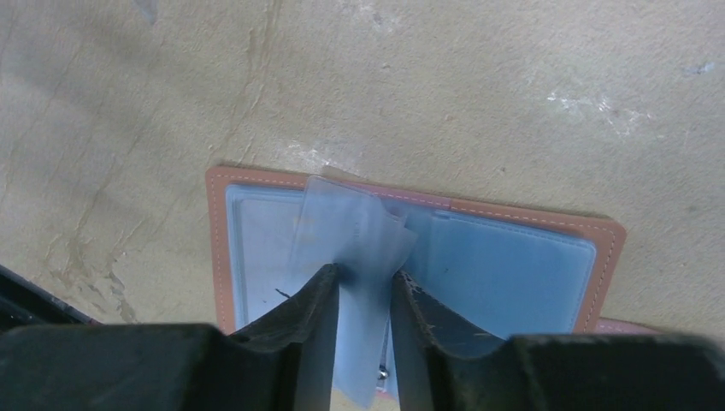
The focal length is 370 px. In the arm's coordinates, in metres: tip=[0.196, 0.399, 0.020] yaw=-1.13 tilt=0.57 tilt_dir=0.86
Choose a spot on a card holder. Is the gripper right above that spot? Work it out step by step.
Card holder: at (513, 257)
Spot straight below the gripper: (364, 276)
Gap right in the picture ≈ 0.055 m
Gap up in the picture ≈ 0.013 m
Picture right, in the arm's axes = (cos(yaw), sin(yaw)) = (cos(-1.13), sin(-1.13)) = (0.427, -0.904)
Picture up, in the arm's axes = (-sin(yaw), cos(yaw)) = (0.904, 0.427)
Move = gap right · picture right + gap up · picture up = 0.055 · (0.427, -0.904) + 0.013 · (0.904, 0.427) = (0.035, -0.044) m
Goal = tip + move = (0.196, 0.399) + (0.035, -0.044) = (0.231, 0.355) m
Length of the move = √(0.035² + (-0.044)²) = 0.056 m
Lined up (within 0.02 m)? 0.056 ≥ 0.02, so no
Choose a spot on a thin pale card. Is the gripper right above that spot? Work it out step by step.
Thin pale card: at (355, 227)
Spot straight below the gripper: (364, 276)
Gap right in the picture ≈ -0.003 m
Gap up in the picture ≈ 0.020 m
Picture right, in the arm's axes = (cos(yaw), sin(yaw)) = (cos(-1.13), sin(-1.13)) = (0.427, -0.904)
Picture up, in the arm's axes = (-sin(yaw), cos(yaw)) = (0.904, 0.427)
Move = gap right · picture right + gap up · picture up = -0.003 · (0.427, -0.904) + 0.020 · (0.904, 0.427) = (0.017, 0.011) m
Goal = tip + move = (0.196, 0.399) + (0.017, 0.011) = (0.213, 0.410) m
Length of the move = √(0.017² + 0.011²) = 0.02025 m
Lined up (within 0.02 m)? 0.02025 ≥ 0.02, so no
